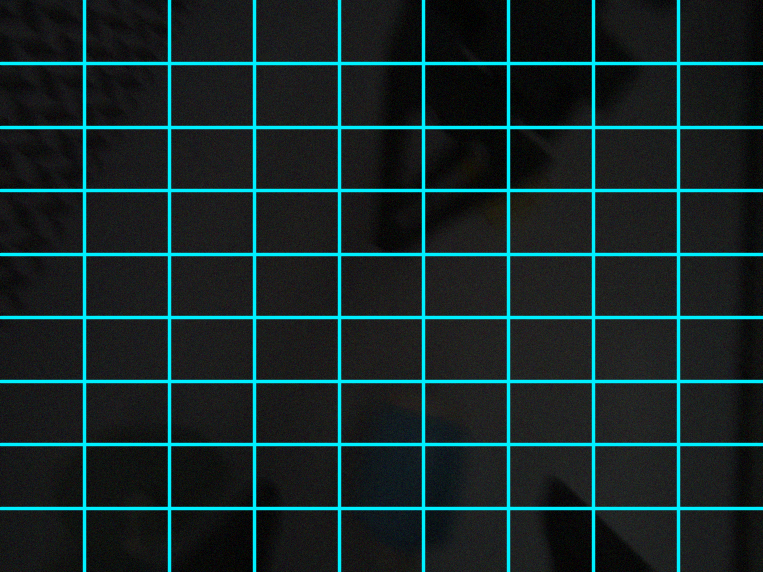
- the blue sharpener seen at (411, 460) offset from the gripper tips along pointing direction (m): 0.045
